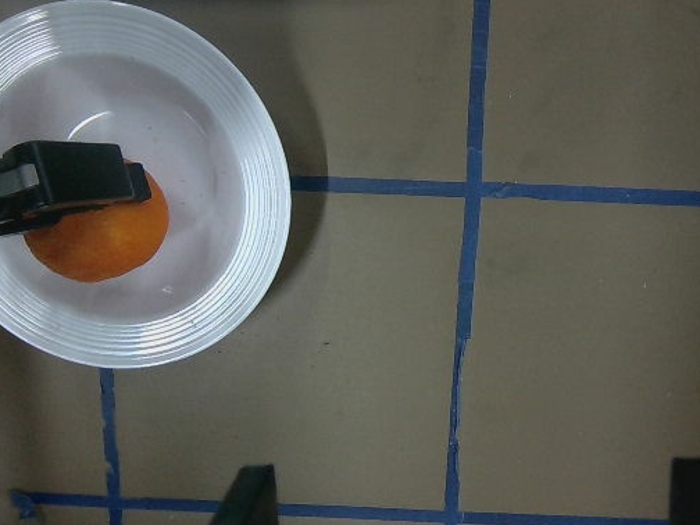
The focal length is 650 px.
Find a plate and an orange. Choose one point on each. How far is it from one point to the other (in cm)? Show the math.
Plate: at (77, 70), depth ≈ 37.9 cm
Orange: at (92, 246), depth ≈ 35.3 cm
Difference across the image ≈ 10.6 cm
Depth difference = 37.9 − 35.3 = 2.6 cm
Straight-line distance = √(difference across the image² + depth difference²) = √(10.6² + 2.6²) = 10.9 cm
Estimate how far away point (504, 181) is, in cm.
41.4
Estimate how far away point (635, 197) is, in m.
0.415
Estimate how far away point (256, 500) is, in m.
0.130
